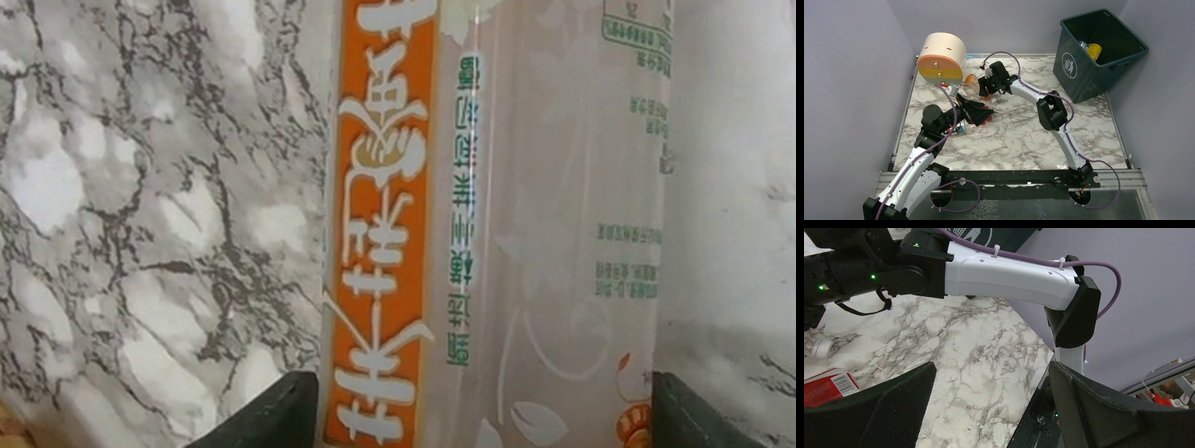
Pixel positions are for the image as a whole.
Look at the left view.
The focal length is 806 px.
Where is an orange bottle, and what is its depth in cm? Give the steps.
Location: (496, 302)
Edges: (327, 273), (658, 289)
Span in pixels = √((658 − 327)² + (289 − 273)²) = 331 px
Physical span ≈ 5.1 cm
Distance from the camera = focal length × physical span / span in pixels = 806 × 5.1 / 331 = 12.4 cm
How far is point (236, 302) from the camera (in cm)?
19.3
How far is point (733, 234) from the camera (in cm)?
16.3
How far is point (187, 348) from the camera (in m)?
0.197
